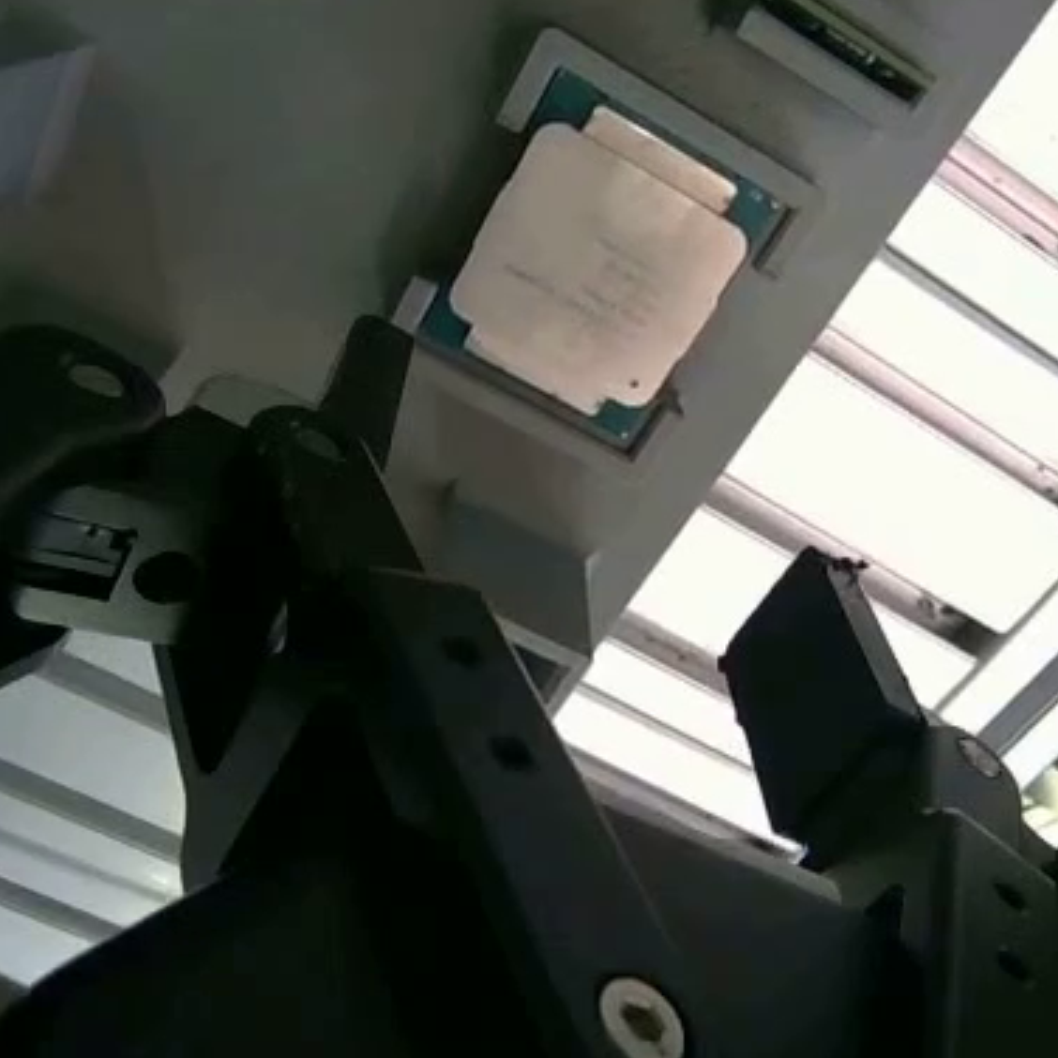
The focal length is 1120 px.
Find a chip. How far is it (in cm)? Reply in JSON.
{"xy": [612, 265], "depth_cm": 19.6}
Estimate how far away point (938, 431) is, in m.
0.235
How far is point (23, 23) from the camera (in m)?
0.193
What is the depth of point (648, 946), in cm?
6.8
